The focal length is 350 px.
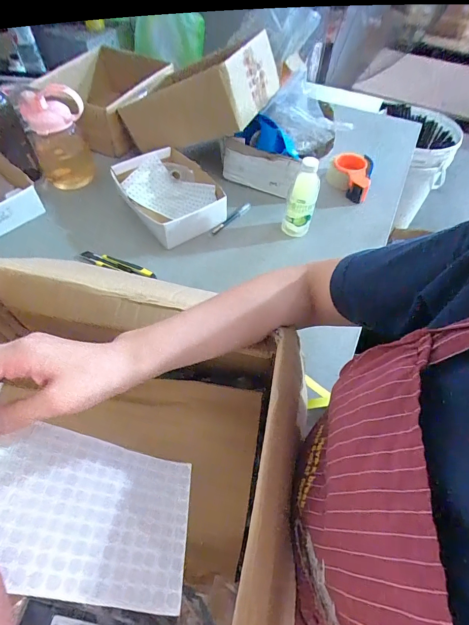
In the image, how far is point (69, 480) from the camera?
298mm

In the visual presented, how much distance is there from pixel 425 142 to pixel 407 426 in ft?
4.29

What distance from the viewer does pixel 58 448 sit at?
31.2 centimetres

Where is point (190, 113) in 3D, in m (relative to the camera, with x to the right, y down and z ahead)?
(-0.117, -0.533, 0.925)

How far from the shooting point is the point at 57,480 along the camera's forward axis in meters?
0.29

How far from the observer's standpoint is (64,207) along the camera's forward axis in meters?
0.83

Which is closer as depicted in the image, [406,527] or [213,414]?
[406,527]

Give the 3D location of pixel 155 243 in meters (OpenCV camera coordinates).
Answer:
(-0.166, -0.147, 0.731)

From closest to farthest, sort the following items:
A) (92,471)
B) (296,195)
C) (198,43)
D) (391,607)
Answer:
(391,607) < (92,471) < (296,195) < (198,43)

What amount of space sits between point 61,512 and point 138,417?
0.15 metres

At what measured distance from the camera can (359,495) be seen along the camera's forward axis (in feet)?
0.73

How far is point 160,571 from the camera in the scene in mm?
284

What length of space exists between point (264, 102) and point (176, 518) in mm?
886

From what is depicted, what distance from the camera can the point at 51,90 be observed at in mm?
716

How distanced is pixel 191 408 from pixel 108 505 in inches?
6.02

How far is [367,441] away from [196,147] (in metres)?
0.81

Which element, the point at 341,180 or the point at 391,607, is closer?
the point at 391,607

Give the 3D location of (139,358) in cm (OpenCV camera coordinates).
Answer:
(-8.6, 4.1, 31.0)

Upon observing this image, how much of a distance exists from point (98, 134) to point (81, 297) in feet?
2.08

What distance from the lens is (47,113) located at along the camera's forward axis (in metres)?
0.72

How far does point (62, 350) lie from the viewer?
28.7 centimetres

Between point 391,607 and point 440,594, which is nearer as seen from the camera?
point 440,594

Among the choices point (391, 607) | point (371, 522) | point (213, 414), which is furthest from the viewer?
point (213, 414)
